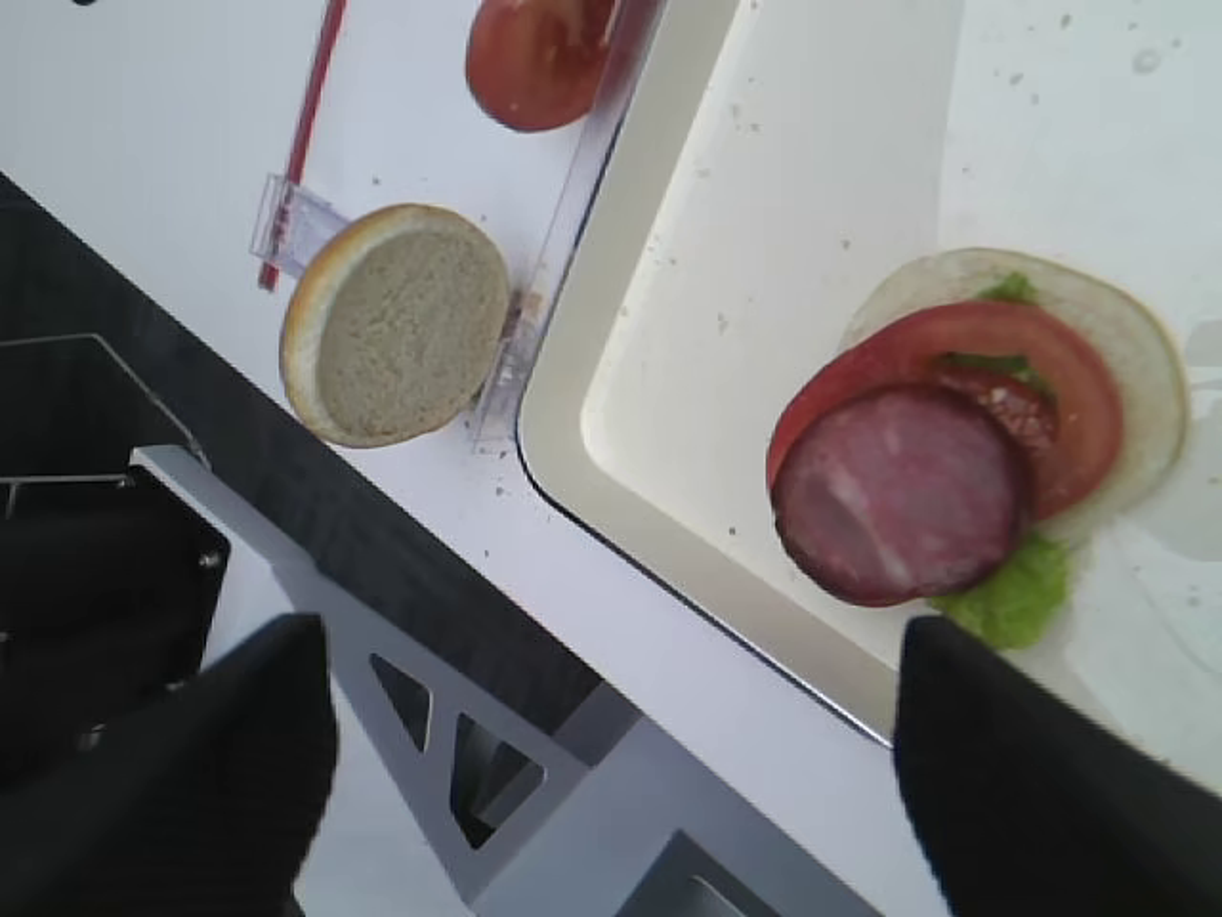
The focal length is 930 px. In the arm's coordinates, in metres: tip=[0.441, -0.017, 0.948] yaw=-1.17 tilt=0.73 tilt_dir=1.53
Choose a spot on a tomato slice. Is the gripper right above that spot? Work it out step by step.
Tomato slice: pixel (1041, 392)
Where the gripper would land: (955, 536)
Error right in the image ≈ 0.012 m
Error up in the image ≈ 0.034 m
Image right, in the arm's axes = (cos(yaw), sin(yaw)) = (cos(-1.17), sin(-1.17)) = (0.390, -0.921)
Image up, in the arm's axes = (-sin(yaw), cos(yaw)) = (0.921, 0.390)
Move = error right × image right + error up × image up = 0.012 × (0.390, -0.921) + 0.034 × (0.921, 0.390) = (0.036, 0.002) m
Goal = tip + move = (0.441, -0.017) + (0.036, 0.002) = (0.477, -0.015) m
Distance to move = √(0.036² + 0.002²) = 0.036 m
Lined up (within 0.02 m)? 0.036 ≥ 0.02, so no
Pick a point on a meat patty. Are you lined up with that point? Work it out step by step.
Meat patty: pixel (898, 493)
Where the gripper would land: (955, 536)
Error right in the image ≈ -0.014 m
Error up in the image ≈ 0.009 m
Image right, in the arm's axes = (cos(yaw), sin(yaw)) = (cos(-1.17), sin(-1.17)) = (0.390, -0.921)
Image up, in the arm's axes = (-sin(yaw), cos(yaw)) = (0.921, 0.390)
Move = error right × image right + error up × image up = -0.014 × (0.390, -0.921) + 0.009 × (0.921, 0.390) = (0.003, 0.016) m
Goal = tip + move = (0.441, -0.017) + (0.003, 0.016) = (0.444, -0.001) m
Distance to move = √(0.003² + 0.016²) = 0.016 m
Lined up (within 0.02 m)? 0.016 < 0.02, so yes
